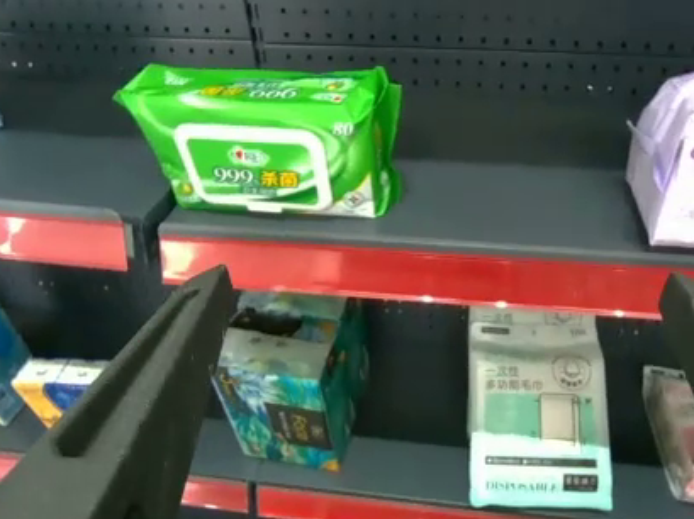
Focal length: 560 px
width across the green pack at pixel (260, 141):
107 mm.
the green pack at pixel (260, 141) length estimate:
185 mm.
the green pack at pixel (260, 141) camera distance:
398 mm.
